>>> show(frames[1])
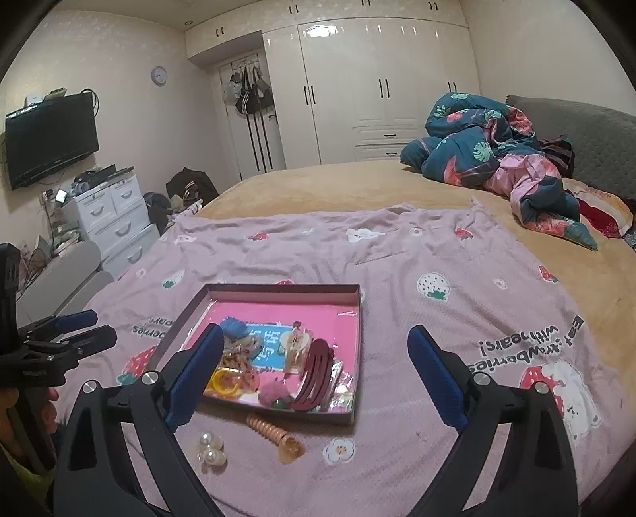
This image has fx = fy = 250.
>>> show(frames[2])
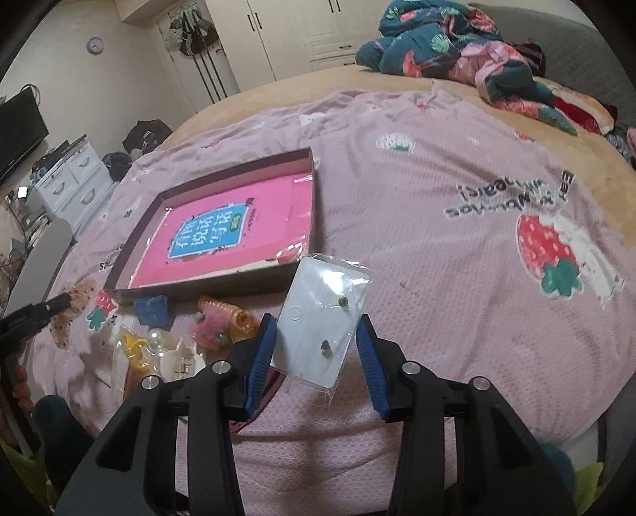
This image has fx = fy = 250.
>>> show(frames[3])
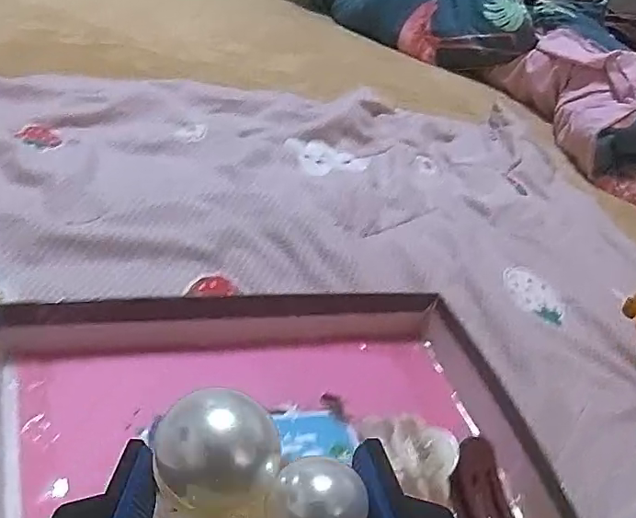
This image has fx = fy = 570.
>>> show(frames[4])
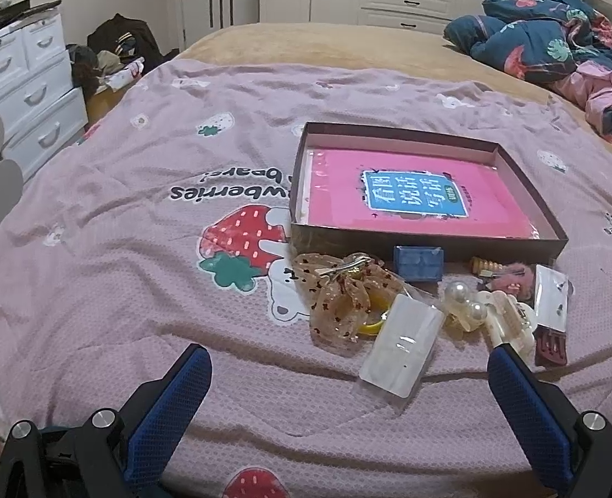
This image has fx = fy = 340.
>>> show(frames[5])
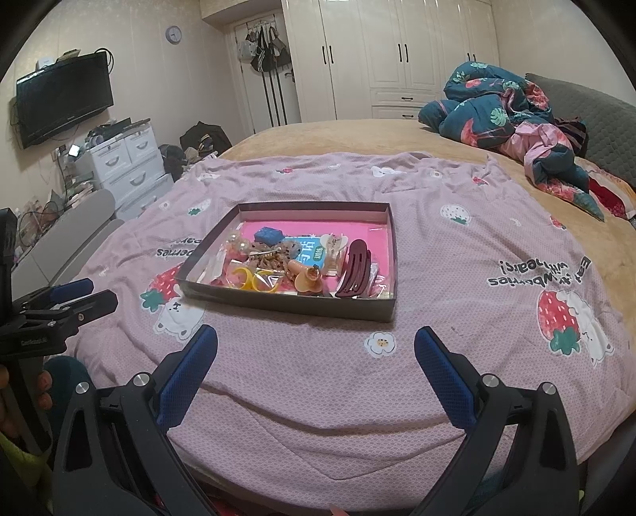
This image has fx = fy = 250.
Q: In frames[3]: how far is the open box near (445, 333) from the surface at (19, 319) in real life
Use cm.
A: They're about 28.5 centimetres apart.
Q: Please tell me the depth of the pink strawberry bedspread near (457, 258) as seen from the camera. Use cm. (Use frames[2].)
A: Maybe 19.7 centimetres.
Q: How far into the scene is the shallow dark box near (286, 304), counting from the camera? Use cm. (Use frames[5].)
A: The camera is 28.3 centimetres from the shallow dark box near (286, 304).
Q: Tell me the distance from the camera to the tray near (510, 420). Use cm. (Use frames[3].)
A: It's 33.9 centimetres away.
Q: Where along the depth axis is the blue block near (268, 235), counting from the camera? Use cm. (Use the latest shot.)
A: Estimated at 38.9 centimetres.
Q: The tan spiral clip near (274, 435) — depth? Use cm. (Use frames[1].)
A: Looks like 21.6 centimetres.
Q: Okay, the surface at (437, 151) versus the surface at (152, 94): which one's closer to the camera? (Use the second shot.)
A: The closer one is the surface at (437, 151).
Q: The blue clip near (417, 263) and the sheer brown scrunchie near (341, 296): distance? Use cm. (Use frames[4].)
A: roughly 8.1 centimetres
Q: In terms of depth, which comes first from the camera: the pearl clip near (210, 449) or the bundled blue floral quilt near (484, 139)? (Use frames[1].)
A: The pearl clip, it seems.
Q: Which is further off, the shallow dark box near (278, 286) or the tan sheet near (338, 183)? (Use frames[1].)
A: I think the tan sheet.
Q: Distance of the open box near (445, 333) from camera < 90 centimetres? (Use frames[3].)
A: Yes
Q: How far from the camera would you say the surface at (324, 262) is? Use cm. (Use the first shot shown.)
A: Looks like 51.2 centimetres.
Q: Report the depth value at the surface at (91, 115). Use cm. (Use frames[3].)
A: Approximately 52.1 centimetres.
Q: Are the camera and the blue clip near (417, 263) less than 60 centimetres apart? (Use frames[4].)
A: Yes
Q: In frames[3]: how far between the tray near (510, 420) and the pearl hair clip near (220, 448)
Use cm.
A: The distance is about 28.6 centimetres.
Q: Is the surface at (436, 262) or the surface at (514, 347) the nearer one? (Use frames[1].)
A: The surface at (514, 347) sits closer.
